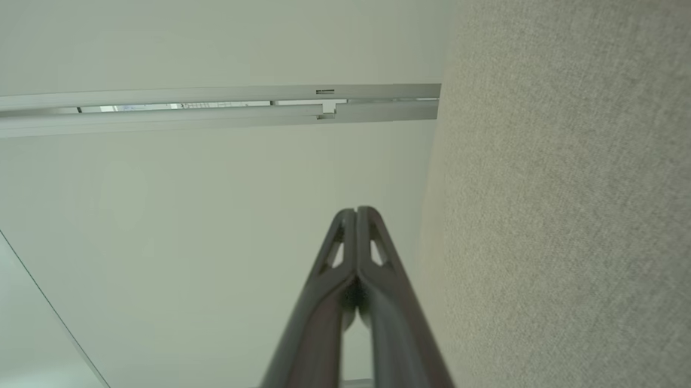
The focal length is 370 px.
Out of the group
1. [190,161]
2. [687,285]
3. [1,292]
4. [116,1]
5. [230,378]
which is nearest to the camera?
[687,285]

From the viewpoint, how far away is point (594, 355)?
174 mm

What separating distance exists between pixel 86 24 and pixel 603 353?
0.753 m

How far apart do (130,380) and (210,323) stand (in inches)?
14.80

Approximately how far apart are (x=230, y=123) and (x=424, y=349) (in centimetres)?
68.5

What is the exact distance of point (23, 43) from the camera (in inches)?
22.93

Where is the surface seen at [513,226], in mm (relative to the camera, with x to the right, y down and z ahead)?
(109, 21, 238)

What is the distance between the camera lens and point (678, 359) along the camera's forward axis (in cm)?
13.3

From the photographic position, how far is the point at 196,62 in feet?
2.068

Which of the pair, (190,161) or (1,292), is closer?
(190,161)

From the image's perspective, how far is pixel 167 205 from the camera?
0.775m

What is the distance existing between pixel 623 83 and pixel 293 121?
597 millimetres

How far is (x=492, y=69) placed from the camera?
0.260 m

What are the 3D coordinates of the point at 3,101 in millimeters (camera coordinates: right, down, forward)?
(-598, -163, 628)

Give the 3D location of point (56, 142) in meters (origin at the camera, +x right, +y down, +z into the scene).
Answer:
(-0.534, -0.096, 0.676)

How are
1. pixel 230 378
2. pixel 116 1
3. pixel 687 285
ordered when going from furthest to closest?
pixel 230 378 → pixel 116 1 → pixel 687 285

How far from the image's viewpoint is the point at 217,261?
87.4cm

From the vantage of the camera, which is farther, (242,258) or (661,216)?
(242,258)

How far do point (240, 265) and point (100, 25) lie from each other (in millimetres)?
558

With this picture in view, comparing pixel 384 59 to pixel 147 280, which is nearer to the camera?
pixel 384 59

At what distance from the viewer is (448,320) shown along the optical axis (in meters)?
0.369

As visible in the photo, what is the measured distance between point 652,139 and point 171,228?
2.749 feet

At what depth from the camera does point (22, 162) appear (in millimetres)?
691
